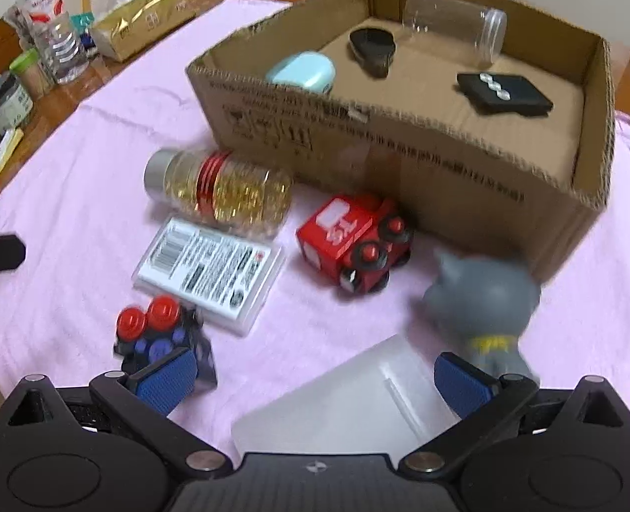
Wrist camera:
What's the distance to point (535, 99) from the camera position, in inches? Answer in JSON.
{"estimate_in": 9.0}

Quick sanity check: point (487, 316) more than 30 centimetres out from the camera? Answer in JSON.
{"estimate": false}

